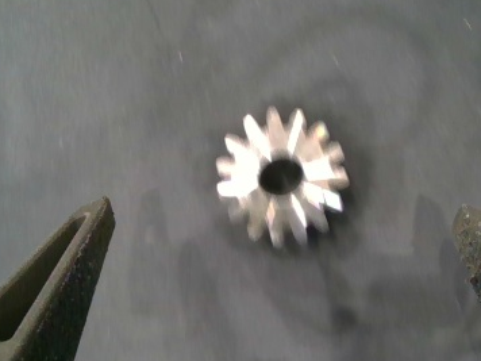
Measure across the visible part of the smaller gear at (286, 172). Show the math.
Physical size: about 3.9 cm
Endpoints: (240, 219), (327, 132)
Apparent size = sqrt((327 - 240)^2 + (219 - 132)^2) = 123 px
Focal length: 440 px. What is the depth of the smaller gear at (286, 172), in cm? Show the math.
Depth = focal length * physical size / apparent size = 440 * 3.9 / 123 = 14.0 cm
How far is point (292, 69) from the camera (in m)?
0.158
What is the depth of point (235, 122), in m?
0.163
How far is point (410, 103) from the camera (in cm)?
15.9
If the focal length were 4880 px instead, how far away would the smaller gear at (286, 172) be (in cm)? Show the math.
Depth = focal length * physical size / apparent size = 4880 * 3.9 / 123 = 154.7 cm
